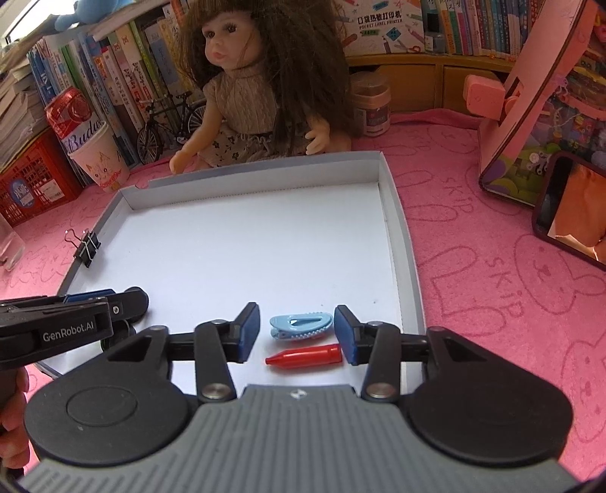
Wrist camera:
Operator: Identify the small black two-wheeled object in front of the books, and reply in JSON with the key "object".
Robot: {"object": "miniature bicycle"}
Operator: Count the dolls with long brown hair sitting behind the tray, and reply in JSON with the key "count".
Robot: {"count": 1}
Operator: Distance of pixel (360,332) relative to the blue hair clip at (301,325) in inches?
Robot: Just about 3.1 inches.
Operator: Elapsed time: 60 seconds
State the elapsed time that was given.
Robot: The elapsed time given is 60 seconds.
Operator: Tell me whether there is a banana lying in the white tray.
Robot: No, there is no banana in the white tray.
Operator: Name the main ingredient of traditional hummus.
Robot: Chickpeas
